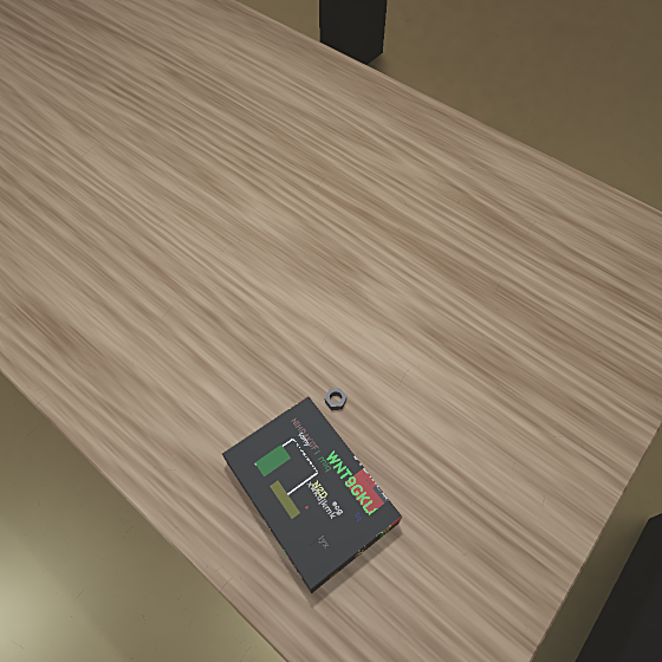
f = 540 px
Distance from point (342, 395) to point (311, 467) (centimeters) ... 8.6
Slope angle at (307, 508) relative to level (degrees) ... 0
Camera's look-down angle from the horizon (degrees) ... 59
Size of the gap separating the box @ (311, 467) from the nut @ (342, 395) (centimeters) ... 1.6
